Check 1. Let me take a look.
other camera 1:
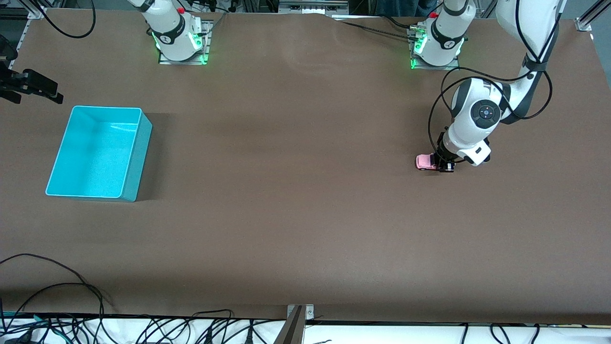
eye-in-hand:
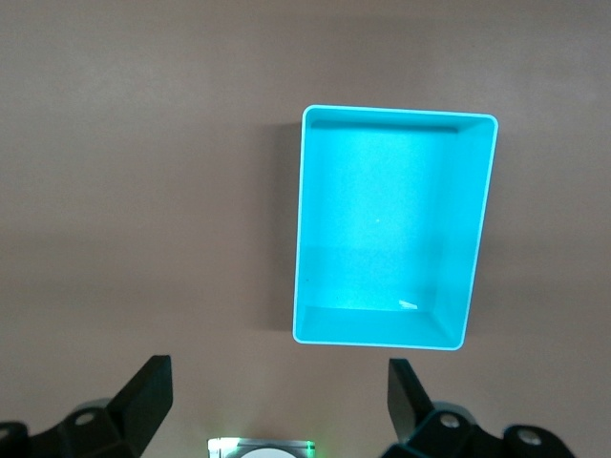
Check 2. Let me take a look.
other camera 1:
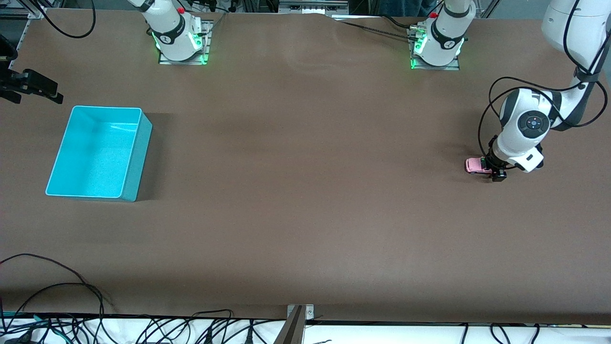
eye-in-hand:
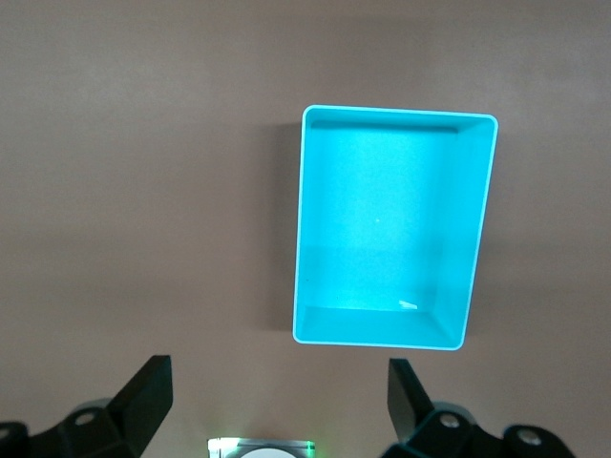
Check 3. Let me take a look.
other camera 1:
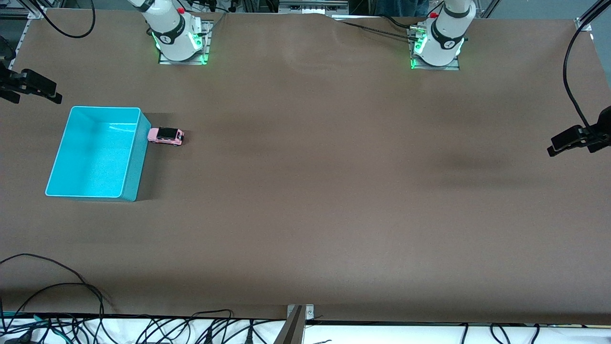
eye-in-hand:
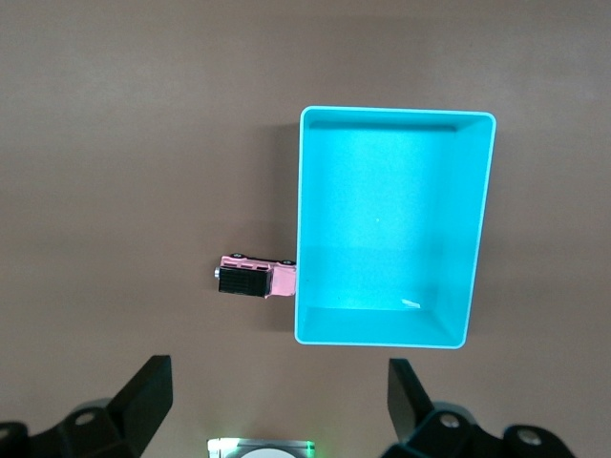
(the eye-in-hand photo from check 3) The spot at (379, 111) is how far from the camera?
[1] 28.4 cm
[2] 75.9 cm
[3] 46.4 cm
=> 3
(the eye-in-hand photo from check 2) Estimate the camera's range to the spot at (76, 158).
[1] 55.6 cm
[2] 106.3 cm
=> 1
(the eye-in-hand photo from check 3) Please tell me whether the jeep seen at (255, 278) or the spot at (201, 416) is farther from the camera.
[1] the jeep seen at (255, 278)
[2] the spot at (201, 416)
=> 2
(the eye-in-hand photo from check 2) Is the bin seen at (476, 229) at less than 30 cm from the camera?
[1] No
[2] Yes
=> 1
